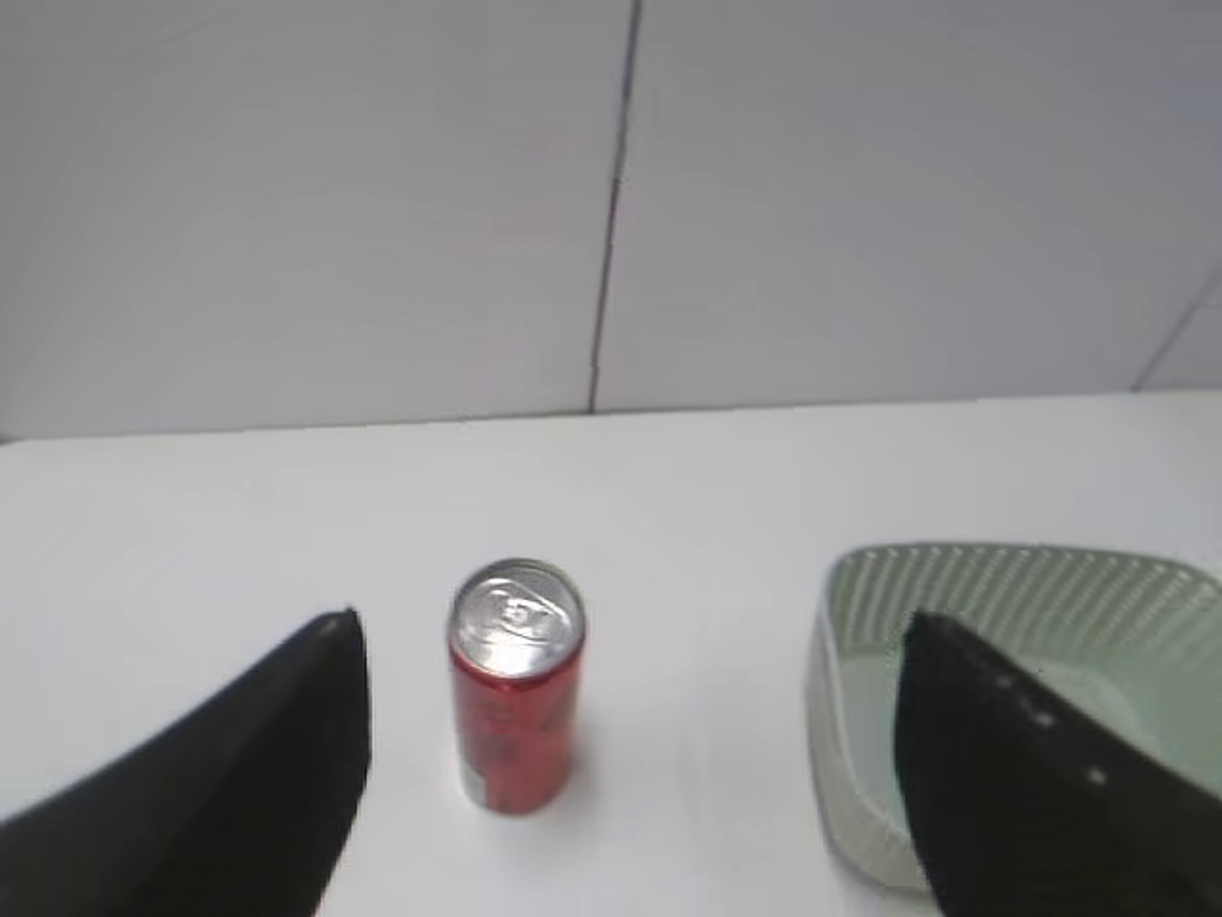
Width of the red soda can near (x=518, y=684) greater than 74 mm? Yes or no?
no
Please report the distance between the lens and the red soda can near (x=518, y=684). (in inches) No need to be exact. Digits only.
14
